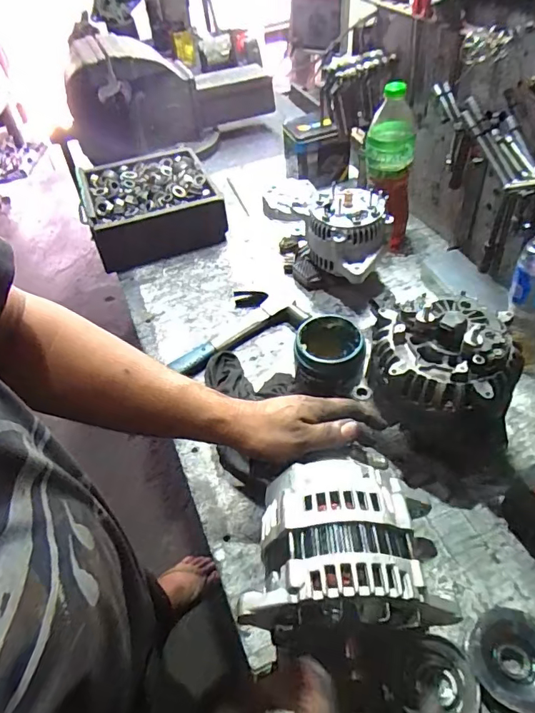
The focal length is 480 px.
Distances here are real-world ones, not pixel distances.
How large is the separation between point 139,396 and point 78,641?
21.4 centimetres

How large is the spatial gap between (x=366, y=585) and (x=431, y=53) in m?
0.77

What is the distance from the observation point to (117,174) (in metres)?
0.96

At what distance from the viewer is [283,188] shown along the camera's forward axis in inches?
39.13

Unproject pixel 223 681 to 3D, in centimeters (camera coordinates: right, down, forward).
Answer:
(-11.6, 84.7, 128.4)

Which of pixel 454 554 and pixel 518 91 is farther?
pixel 518 91

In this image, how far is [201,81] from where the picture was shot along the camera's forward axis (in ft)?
3.74

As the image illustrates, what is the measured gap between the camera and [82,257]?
2405 mm

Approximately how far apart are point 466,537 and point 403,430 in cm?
13.2

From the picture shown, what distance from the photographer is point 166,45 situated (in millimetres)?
1691

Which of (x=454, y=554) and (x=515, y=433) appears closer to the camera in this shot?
(x=454, y=554)

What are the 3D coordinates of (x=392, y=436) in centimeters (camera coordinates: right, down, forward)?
(15.2, 9.7, 59.0)

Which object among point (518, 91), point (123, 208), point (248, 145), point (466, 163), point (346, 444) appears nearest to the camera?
point (346, 444)

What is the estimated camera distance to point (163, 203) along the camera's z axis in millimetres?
891

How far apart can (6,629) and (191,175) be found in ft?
2.76

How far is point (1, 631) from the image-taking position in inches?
10.76

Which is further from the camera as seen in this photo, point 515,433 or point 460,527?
point 515,433

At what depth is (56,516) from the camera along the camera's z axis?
1.134 ft

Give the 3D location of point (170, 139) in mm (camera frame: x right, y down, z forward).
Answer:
(-246, -550, 1204)

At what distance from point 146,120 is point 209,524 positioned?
1.01 metres

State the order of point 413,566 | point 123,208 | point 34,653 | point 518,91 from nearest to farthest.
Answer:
point 34,653
point 413,566
point 518,91
point 123,208

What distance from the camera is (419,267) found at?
2.761 feet

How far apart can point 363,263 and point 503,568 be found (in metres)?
0.45
